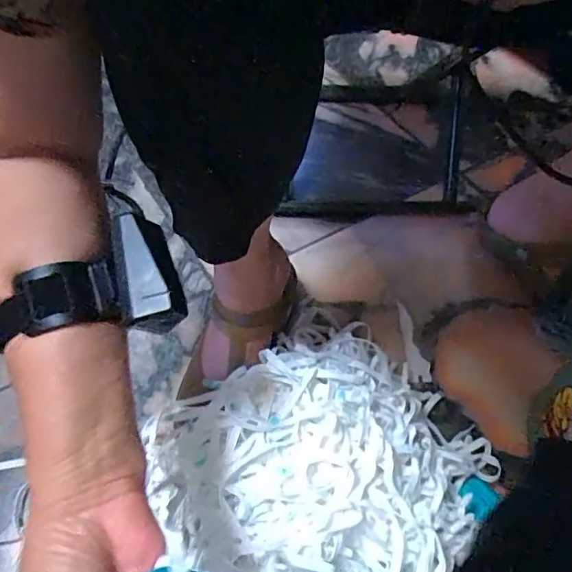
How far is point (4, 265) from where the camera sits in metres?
0.296

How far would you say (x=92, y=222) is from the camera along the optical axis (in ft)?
1.024

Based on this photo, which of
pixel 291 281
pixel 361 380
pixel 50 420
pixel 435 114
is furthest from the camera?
pixel 435 114

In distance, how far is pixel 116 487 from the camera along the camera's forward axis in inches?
10.96

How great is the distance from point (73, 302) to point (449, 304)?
1.569 feet

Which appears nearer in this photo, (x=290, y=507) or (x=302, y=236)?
(x=290, y=507)

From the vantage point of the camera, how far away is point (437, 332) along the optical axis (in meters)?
0.618

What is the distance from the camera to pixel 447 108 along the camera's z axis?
846mm

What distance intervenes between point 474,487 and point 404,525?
0.112 metres

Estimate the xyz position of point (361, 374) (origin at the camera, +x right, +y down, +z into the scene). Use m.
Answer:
(0.071, 0.084, 0.495)

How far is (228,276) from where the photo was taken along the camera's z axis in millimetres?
517

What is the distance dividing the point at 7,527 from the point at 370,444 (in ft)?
1.098

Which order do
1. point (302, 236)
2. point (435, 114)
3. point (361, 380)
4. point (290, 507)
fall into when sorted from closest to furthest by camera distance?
1. point (290, 507)
2. point (361, 380)
3. point (302, 236)
4. point (435, 114)

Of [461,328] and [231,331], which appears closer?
[231,331]

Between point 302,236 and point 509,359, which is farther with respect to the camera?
point 302,236

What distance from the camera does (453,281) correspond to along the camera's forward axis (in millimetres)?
673

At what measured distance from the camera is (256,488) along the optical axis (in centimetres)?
41.3

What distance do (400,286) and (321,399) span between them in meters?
0.255

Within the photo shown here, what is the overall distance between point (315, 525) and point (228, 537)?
68 mm

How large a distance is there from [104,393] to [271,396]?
0.592 ft

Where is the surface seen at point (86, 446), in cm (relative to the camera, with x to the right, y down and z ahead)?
(-10.7, 8.5, 27.9)

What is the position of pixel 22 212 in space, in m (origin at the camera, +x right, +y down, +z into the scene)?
(-0.152, -0.042, 0.300)

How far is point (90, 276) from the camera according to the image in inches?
11.87
